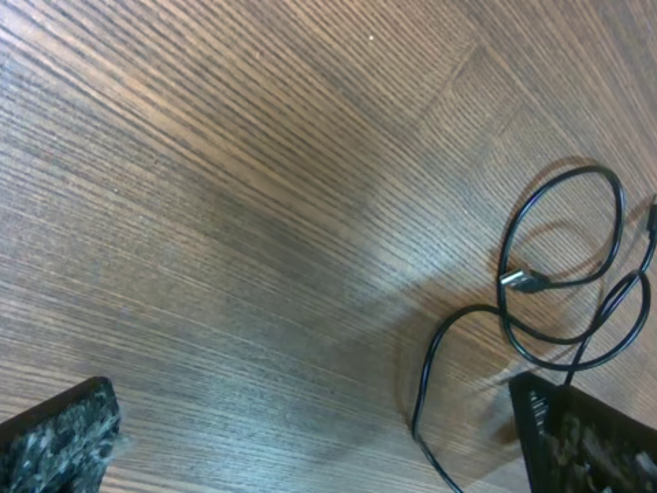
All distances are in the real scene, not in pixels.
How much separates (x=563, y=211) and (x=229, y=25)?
18.7 cm

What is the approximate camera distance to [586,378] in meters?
0.306

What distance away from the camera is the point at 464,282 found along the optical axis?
0.721 feet

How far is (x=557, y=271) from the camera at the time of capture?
0.247 meters

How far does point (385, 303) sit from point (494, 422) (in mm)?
139

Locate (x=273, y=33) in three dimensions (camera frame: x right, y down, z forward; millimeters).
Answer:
(-18, -68, 142)

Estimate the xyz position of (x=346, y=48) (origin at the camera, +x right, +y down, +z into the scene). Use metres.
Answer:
(0.006, -0.068, 0.153)

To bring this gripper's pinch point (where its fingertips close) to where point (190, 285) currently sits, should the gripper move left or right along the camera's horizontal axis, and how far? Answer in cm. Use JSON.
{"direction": "left", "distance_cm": 5.1}

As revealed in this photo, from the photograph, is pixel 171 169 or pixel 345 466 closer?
pixel 171 169

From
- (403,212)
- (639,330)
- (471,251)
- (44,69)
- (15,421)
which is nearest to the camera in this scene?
(15,421)

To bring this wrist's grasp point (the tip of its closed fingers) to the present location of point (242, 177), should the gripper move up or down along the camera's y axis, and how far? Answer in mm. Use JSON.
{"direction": "up", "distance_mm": 58}

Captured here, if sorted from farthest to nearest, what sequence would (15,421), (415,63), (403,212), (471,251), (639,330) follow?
1. (639,330)
2. (471,251)
3. (403,212)
4. (415,63)
5. (15,421)

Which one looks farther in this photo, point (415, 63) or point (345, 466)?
point (345, 466)

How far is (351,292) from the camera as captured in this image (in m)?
0.193

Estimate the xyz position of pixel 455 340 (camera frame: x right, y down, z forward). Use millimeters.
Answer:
(67, 50, 233)

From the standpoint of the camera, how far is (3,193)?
0.129 m

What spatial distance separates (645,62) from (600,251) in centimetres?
10.3

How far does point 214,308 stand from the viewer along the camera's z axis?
0.170 metres

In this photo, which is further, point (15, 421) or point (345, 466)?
point (345, 466)

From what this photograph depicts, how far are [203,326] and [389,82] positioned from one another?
0.379ft

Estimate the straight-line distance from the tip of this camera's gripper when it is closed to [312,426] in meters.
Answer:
0.131

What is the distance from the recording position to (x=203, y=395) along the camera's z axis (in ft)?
0.598

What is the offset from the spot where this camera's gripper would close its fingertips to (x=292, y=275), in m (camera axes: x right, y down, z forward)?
(-0.015, -0.022, 0.083)

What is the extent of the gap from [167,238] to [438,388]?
0.167m

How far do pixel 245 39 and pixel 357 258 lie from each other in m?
0.093

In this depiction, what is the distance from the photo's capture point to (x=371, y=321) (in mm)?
204

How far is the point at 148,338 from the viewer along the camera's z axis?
0.164 m
